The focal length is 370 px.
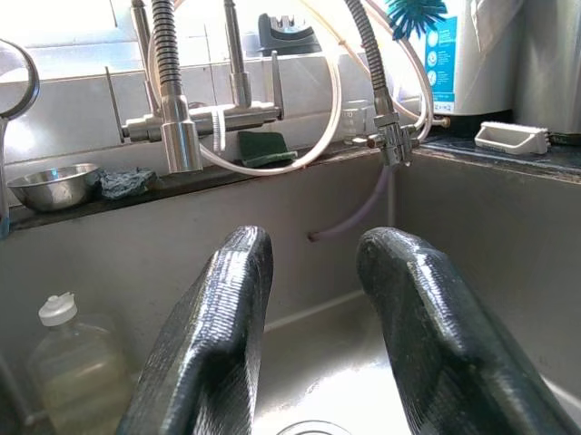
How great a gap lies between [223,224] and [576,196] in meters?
0.362

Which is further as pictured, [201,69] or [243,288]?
[201,69]

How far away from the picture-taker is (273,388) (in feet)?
1.438

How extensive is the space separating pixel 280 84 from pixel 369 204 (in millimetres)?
212

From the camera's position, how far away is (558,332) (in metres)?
0.356

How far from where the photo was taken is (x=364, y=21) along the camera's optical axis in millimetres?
344

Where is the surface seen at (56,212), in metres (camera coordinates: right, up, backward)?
(-0.243, 0.006, -0.372)

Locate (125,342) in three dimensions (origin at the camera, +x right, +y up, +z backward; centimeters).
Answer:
(-20.2, -15.1, -43.9)

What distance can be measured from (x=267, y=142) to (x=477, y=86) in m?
0.279

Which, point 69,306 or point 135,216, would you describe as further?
point 135,216

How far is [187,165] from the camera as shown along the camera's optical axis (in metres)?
0.238

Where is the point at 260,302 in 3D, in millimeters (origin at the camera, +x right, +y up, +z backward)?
(-7, -18, -78)

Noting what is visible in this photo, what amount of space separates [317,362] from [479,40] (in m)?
0.442

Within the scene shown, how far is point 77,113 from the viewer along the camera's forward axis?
0.397 m

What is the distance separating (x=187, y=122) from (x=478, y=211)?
0.331 m

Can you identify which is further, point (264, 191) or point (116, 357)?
point (264, 191)

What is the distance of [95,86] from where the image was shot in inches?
15.68

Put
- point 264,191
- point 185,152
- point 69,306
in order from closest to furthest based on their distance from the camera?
point 185,152, point 69,306, point 264,191

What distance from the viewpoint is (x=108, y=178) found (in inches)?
15.63

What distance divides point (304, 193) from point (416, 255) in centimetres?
41.5

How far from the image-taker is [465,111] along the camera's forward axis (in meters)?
0.471

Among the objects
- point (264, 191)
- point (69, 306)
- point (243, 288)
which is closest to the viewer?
point (243, 288)

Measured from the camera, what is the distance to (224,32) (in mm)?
426
